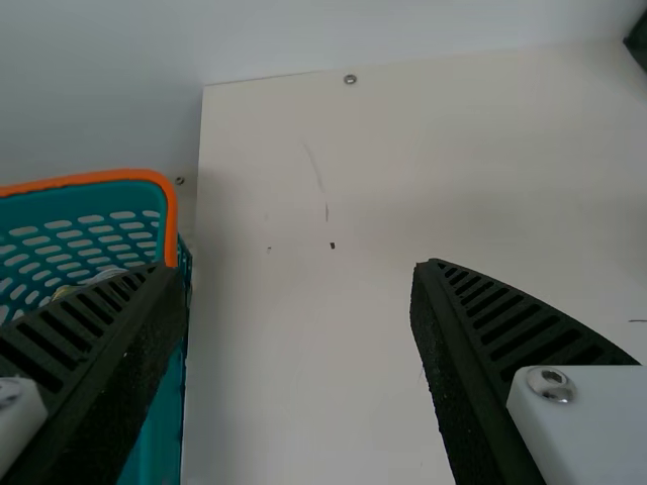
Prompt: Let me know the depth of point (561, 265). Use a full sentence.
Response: From the viewpoint of this photo, point (561, 265) is 33.5 cm away.

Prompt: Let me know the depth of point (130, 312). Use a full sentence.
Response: From the viewpoint of this photo, point (130, 312) is 9.4 cm away.

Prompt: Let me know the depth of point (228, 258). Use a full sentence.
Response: From the viewpoint of this photo, point (228, 258) is 36.0 cm away.

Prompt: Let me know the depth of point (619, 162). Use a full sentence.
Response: From the viewpoint of this photo, point (619, 162) is 37.7 cm away.

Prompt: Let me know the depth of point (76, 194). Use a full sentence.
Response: From the viewpoint of this photo, point (76, 194) is 36.5 cm away.

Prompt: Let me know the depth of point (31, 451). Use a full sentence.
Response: From the viewpoint of this photo, point (31, 451) is 6.1 cm away.

